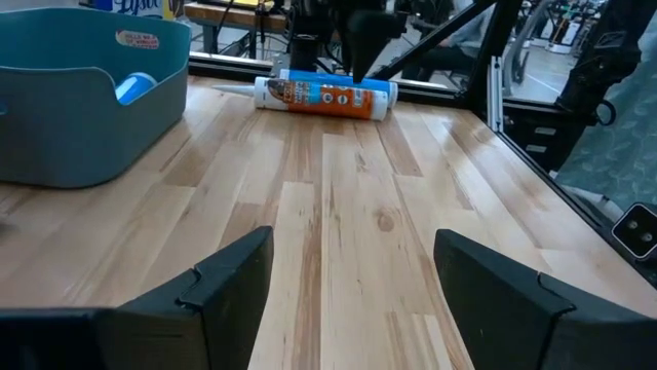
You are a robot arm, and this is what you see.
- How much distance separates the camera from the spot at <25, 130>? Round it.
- Looks like 27 cm.
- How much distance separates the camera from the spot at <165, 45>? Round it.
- Looks like 47 cm.
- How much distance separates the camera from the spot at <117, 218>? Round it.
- Looks like 30 cm.
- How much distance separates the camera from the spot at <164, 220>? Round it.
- Looks like 30 cm.
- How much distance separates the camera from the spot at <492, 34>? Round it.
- Looks like 62 cm.
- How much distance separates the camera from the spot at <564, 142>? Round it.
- Looks like 73 cm.
